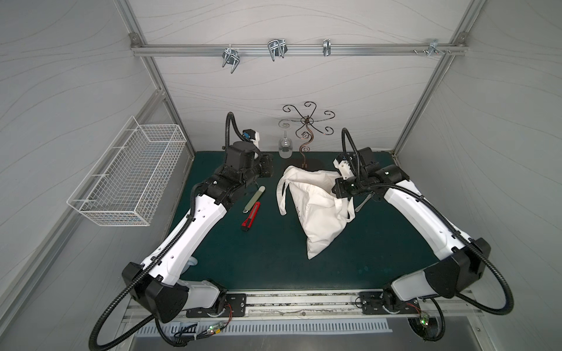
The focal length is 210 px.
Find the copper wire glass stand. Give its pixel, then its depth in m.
(306, 129), 0.956 m
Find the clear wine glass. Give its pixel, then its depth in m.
(284, 146), 0.967 m
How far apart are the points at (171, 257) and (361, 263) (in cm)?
70.5
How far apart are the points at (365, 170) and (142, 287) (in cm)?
58.6
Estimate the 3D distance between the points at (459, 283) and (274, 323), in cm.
56.5
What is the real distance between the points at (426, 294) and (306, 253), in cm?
42.5
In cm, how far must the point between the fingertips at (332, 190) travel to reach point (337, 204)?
8.7
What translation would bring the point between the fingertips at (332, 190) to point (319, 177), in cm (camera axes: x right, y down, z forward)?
-3.8, -4.6, 7.1
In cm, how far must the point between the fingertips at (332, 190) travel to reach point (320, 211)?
10.4
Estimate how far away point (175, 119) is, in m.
1.053
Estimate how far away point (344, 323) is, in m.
0.720
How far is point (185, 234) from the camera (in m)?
0.434
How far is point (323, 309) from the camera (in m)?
0.743
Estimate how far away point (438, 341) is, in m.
0.688
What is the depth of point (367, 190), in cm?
58.7
